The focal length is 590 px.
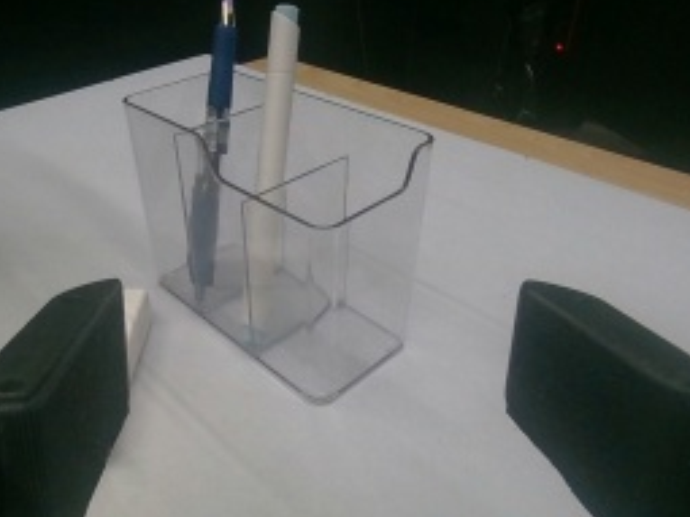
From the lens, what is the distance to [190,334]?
278mm

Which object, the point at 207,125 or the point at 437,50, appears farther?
the point at 437,50

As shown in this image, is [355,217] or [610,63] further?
[610,63]

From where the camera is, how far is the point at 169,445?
8.76 inches

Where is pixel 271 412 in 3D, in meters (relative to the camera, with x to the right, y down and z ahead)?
(-0.031, 0.064, 0.241)

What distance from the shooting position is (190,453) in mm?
220

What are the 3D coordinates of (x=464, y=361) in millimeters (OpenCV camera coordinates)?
(52, 47, 275)

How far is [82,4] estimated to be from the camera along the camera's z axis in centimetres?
92.3

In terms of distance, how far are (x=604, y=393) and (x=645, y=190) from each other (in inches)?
16.80

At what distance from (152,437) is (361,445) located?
83mm

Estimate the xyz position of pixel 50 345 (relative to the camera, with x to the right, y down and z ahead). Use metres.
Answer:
(-0.032, 0.009, 0.060)

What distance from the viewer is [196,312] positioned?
11.36 inches

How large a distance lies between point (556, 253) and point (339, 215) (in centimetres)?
14.9

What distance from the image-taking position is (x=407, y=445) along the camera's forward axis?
0.763 feet

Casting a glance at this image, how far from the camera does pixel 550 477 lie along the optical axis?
22.5cm

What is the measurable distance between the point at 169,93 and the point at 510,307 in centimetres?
19.8

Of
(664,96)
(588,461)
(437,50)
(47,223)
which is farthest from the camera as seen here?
(664,96)

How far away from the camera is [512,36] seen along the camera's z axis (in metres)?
1.898

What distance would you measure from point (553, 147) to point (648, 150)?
1.702 m

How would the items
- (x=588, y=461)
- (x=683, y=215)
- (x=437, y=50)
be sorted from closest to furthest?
(x=588, y=461) < (x=683, y=215) < (x=437, y=50)

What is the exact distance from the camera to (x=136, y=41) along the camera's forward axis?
102.4cm

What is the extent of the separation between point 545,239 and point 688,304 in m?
0.078
